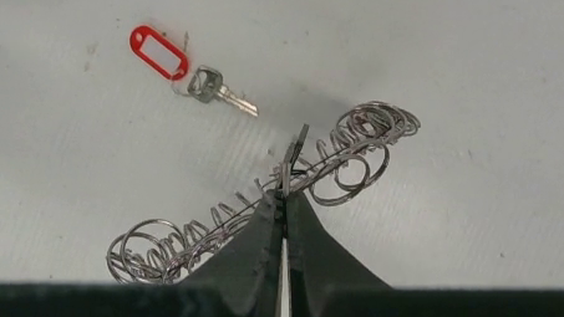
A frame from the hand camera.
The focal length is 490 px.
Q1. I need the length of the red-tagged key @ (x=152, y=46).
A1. Around 50 mm.

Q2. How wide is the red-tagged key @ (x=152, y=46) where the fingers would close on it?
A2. Around 22 mm.

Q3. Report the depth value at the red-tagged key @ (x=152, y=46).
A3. Around 343 mm.

